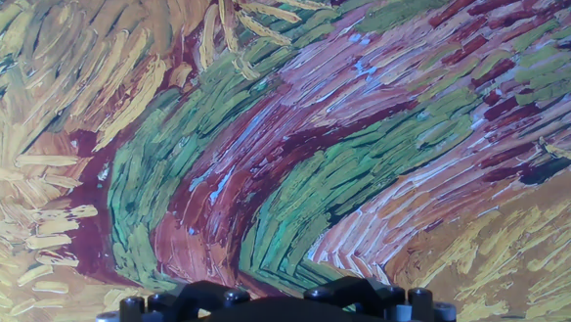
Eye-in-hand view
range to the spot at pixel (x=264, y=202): 424mm
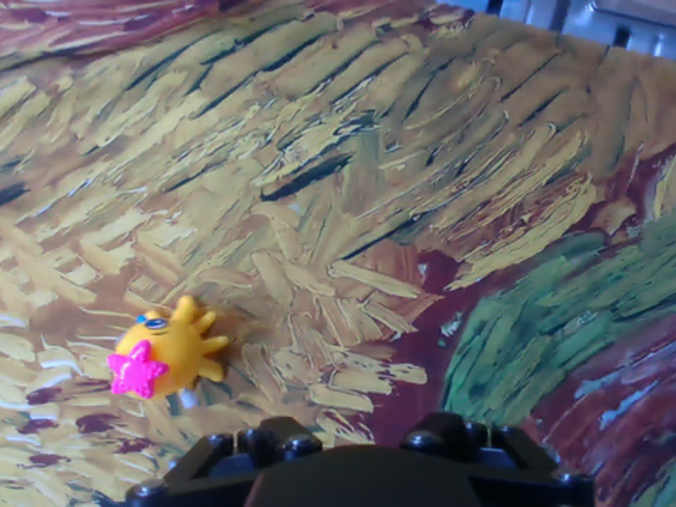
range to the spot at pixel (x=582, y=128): 379mm
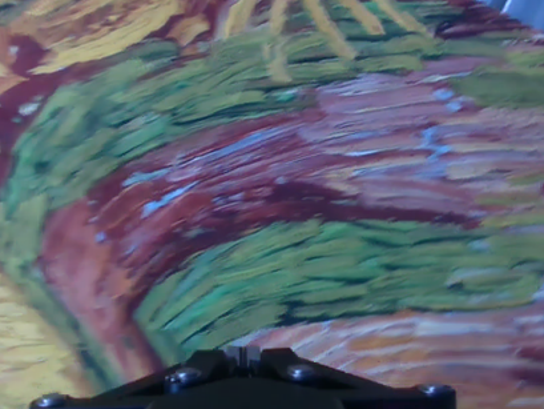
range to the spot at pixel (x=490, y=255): 396mm
